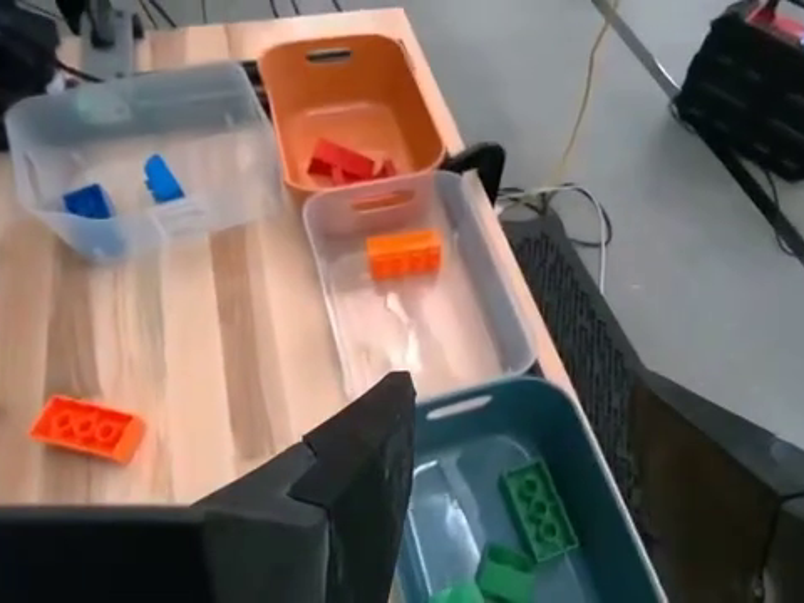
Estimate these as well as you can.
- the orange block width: 40 millimetres
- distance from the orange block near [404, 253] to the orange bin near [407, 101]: 187 millimetres
